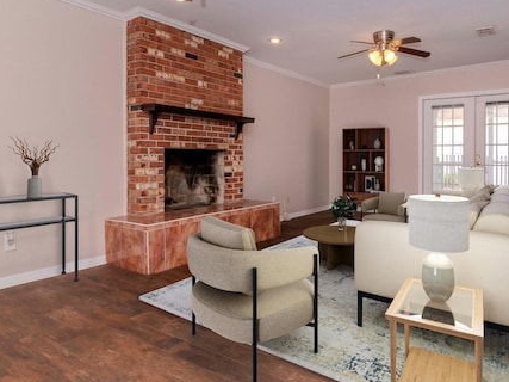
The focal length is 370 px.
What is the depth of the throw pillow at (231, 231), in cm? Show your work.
Endpoints: (199, 227), (256, 245)
Real size ≈ 32.1 cm
Size in the image = √((256 - 199)² + (245 - 227)²) = 60 px
Depth = focal length × real size / size in the image = 370 × 32.1 / 60 = 197.9 cm
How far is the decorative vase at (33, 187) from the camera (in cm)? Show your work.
Endpoints: (34, 175), (34, 198)
Real size ≈ 18.9 cm
Size in the image = 198 - 175 = 23 px
Depth = focal length × real size / size in the image = 370 × 18.9 / 23 = 304.0 cm
